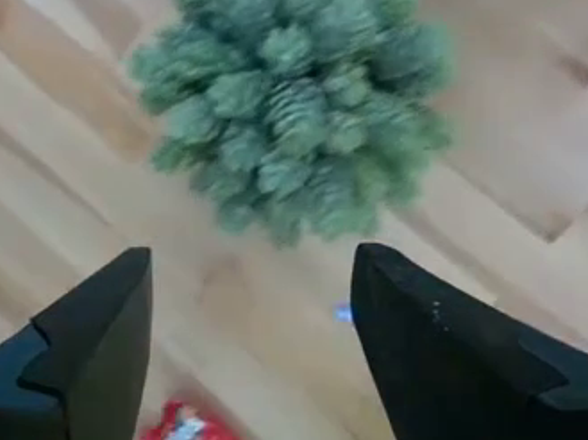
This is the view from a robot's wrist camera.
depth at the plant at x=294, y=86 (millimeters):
239
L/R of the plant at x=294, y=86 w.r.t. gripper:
right
